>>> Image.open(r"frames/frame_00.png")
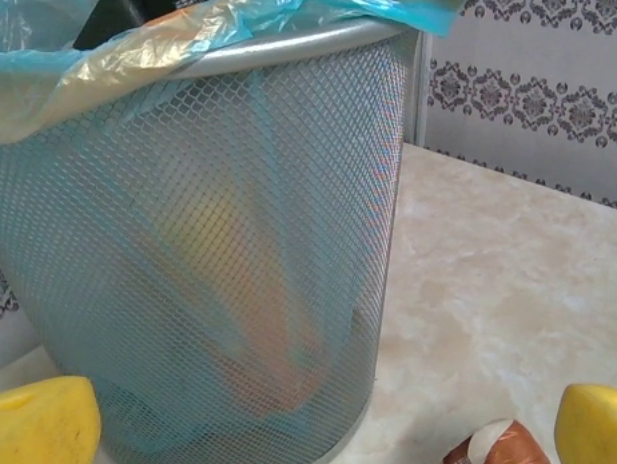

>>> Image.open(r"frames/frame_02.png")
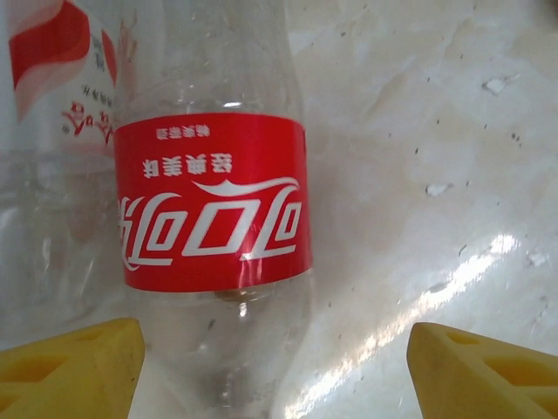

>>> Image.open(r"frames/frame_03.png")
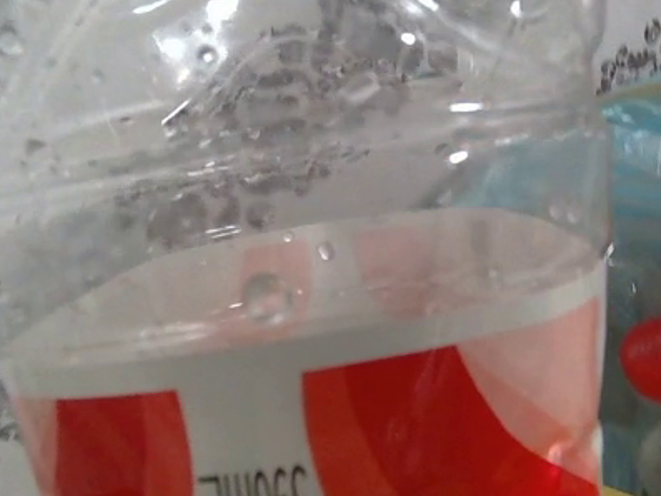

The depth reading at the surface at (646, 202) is 0.295 m.
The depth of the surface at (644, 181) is 0.288 m.
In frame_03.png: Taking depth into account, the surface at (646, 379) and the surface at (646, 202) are 0.091 m apart.
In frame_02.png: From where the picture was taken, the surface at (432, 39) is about 0.146 m away.
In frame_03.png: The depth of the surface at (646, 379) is 0.244 m.
